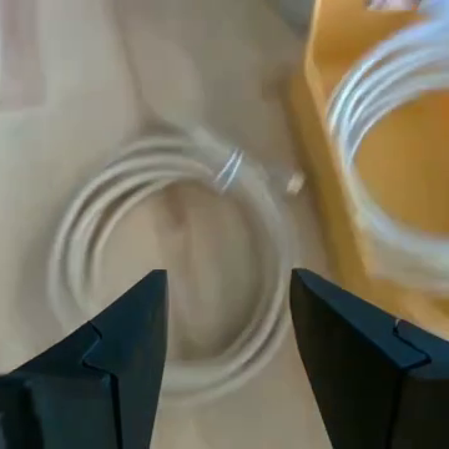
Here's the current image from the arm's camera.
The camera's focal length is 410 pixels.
remaining end effector advance to the orange tray at (352, 235)? [cm] Return JSON.
Answer:
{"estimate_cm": 12}
The orange tray at (352, 235) is on the left or the right of the end effector? Return JSON.
Answer:
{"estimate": "right"}
